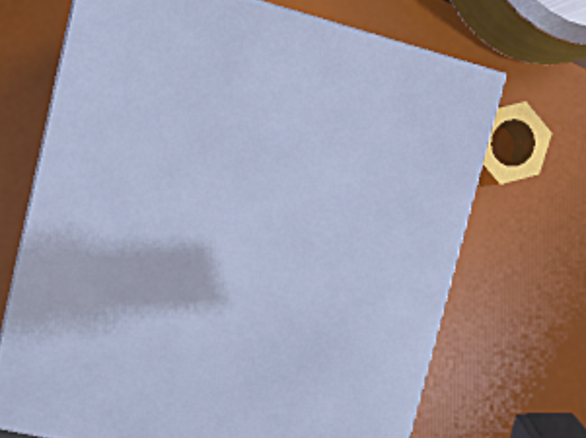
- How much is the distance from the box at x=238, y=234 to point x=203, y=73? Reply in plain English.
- 4.0cm or so.
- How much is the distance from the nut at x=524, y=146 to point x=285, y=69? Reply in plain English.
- 11.9cm or so.
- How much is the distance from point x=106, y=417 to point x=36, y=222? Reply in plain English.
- 5.2cm or so.
